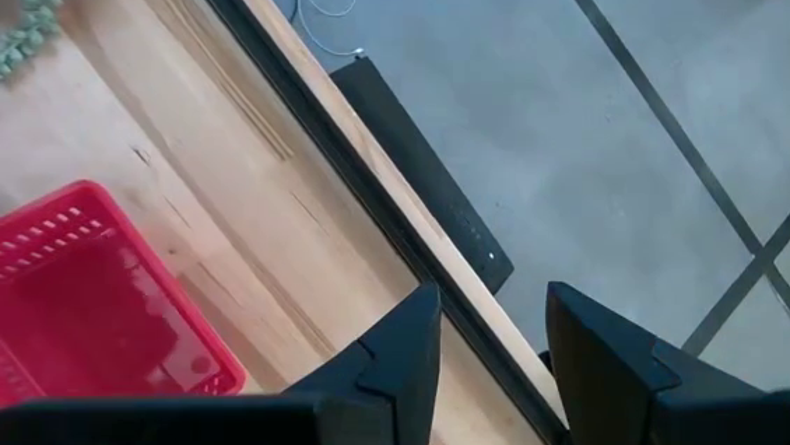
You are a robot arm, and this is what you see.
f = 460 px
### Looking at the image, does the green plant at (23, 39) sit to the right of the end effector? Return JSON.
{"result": false}

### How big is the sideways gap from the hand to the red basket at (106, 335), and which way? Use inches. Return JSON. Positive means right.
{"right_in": -9.6}

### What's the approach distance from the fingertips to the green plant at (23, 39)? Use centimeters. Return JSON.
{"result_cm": 23.8}

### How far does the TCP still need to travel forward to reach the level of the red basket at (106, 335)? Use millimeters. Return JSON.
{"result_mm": 158}

